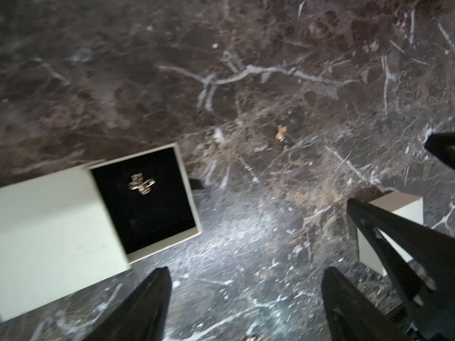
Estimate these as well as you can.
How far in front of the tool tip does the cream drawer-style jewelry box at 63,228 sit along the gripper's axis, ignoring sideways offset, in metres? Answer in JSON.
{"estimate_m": 0.036}
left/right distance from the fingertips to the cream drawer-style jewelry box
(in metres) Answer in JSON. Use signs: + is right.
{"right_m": -0.122}
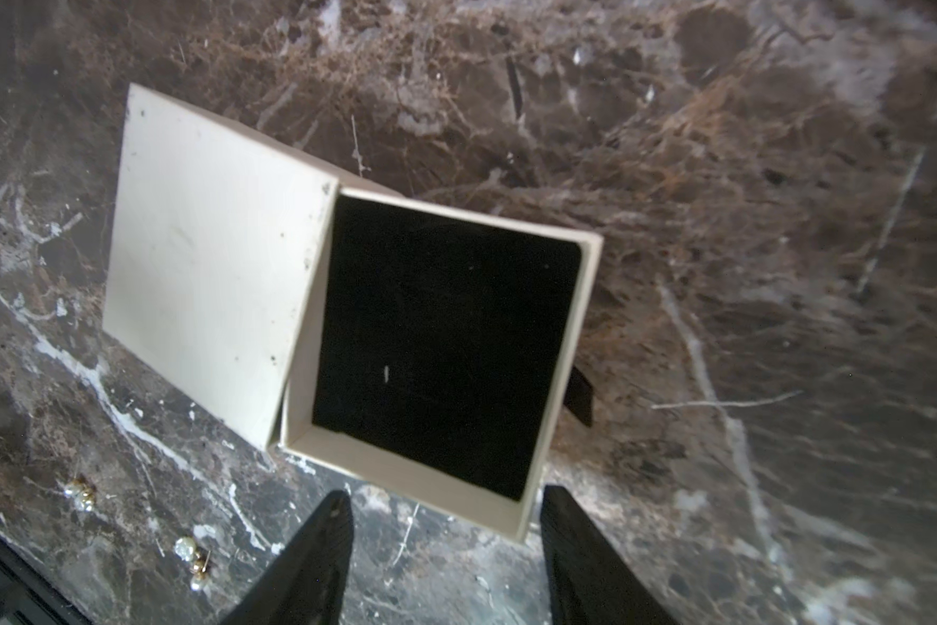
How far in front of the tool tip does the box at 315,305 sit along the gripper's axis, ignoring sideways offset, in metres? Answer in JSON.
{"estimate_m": 0.027}
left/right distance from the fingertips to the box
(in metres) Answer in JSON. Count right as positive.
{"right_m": -0.038}
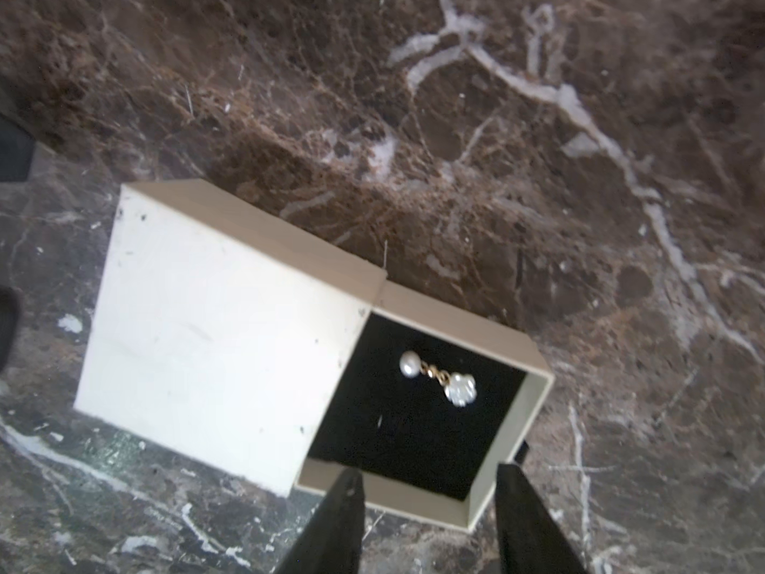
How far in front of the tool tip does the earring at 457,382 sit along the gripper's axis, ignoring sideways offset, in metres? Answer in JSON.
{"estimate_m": 0.046}
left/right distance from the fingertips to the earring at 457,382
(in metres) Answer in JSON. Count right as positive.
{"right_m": 0.010}
